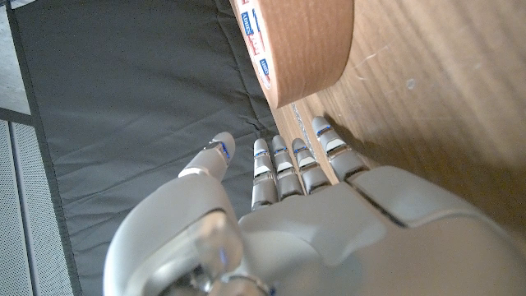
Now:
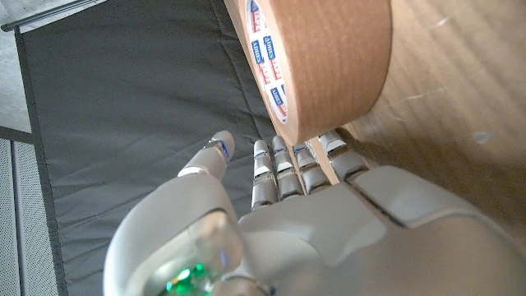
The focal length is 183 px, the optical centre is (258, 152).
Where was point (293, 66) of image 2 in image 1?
[269, 27]
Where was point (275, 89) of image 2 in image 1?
[264, 60]
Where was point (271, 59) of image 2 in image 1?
[260, 31]
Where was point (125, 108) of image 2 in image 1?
[122, 88]
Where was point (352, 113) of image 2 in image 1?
[324, 74]
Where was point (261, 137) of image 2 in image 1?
[257, 118]
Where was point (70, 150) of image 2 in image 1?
[70, 129]
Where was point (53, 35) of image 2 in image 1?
[46, 11]
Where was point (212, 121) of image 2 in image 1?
[209, 101]
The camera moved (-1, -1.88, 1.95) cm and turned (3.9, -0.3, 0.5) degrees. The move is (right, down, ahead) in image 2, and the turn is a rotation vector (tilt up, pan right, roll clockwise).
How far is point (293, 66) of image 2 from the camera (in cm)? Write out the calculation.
In image 1: (269, 27)
Lens distortion: small, but non-square pixels can throw off triangulation
Depth by eye: about 8.1 cm
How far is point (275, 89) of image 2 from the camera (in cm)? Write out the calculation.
In image 1: (264, 60)
Lens distortion: small, but non-square pixels can throw off triangulation
Depth by eye: about 17.2 cm
